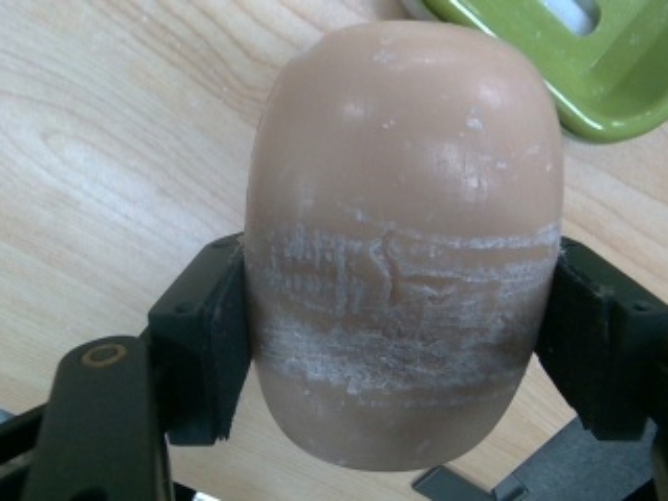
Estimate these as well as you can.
quick check: the point at (320, 305) or the point at (497, 479) closer to cam?
Answer:
The point at (320, 305).
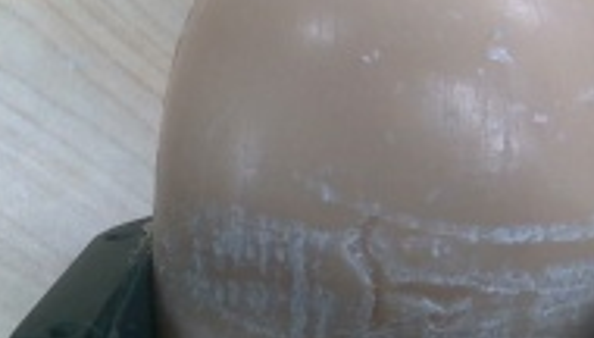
quick check: the point at (17, 7) or the point at (458, 333) closer to cam?
Answer:
The point at (458, 333).
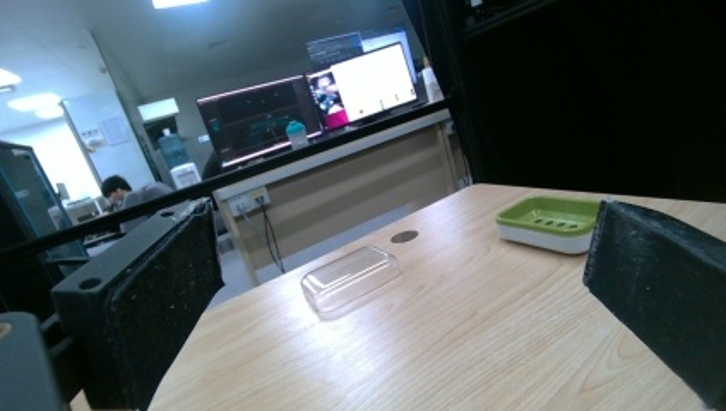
quick check: the point at (91, 175) or the point at (329, 225) closer to cam?
Answer:
The point at (329, 225).
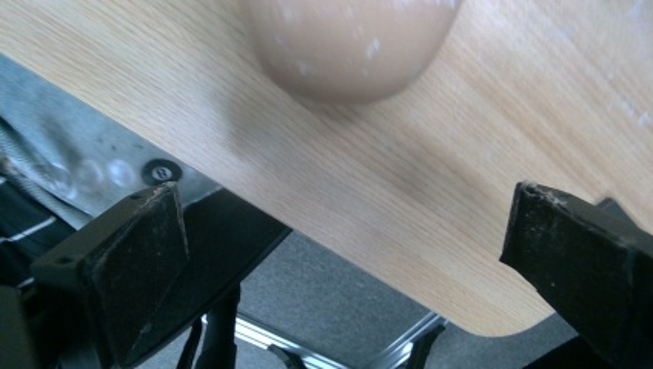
quick check: the point at (447, 146) or the point at (388, 16) closer to cam?
Answer:
The point at (388, 16).
